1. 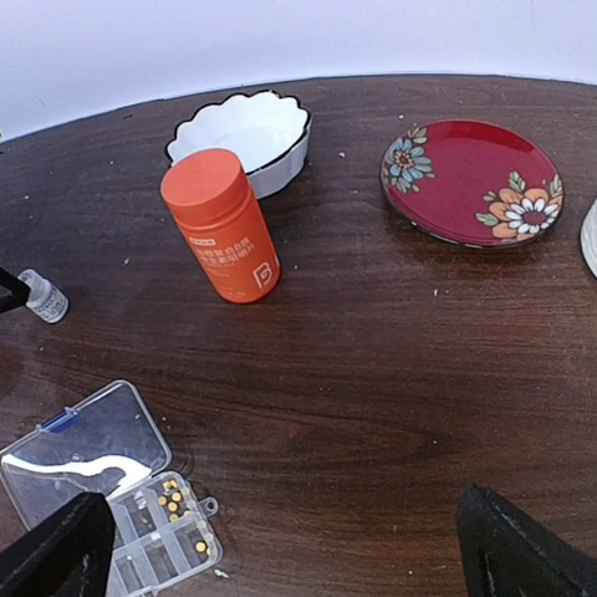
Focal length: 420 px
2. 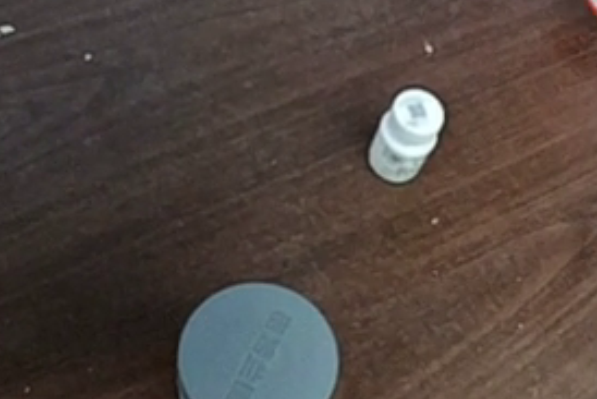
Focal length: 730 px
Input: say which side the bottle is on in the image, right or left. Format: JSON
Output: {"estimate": "right"}
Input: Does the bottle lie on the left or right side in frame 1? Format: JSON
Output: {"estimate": "left"}
